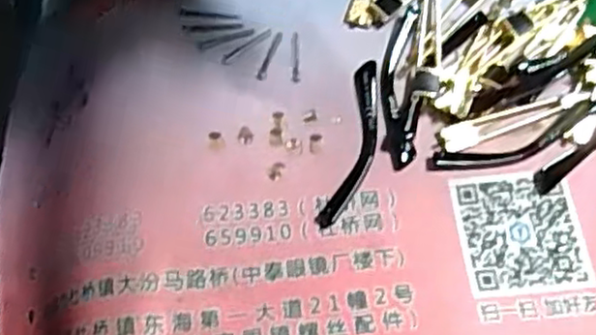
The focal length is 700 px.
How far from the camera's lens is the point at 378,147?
0.949 ft

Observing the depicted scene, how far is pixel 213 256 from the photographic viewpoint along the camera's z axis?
27.3cm

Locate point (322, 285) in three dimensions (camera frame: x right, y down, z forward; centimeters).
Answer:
(0.9, 4.5, 26.8)

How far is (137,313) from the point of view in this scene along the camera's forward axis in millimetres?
263

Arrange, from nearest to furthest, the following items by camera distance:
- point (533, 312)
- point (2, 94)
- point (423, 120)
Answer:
point (533, 312), point (423, 120), point (2, 94)

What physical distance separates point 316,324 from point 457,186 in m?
0.080

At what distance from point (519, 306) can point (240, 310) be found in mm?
105

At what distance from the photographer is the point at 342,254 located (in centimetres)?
27.3

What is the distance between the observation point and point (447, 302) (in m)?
0.263

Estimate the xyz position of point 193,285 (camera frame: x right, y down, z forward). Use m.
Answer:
(-0.040, 0.045, 0.270)

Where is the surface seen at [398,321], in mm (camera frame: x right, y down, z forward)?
(37, 57, 260)

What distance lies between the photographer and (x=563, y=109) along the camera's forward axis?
29.3 cm

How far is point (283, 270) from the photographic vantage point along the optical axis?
10.71 inches

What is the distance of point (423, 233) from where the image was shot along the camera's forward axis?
276 millimetres

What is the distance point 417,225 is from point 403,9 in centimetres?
9.8

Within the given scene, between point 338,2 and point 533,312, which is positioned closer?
point 533,312

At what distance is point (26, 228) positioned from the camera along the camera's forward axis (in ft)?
1.057

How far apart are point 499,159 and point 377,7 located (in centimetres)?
8.6

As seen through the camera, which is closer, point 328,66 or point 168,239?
point 168,239

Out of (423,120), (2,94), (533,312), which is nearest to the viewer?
(533,312)

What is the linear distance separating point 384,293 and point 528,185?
0.247ft

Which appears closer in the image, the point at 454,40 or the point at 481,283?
the point at 481,283

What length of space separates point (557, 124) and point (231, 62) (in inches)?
5.48
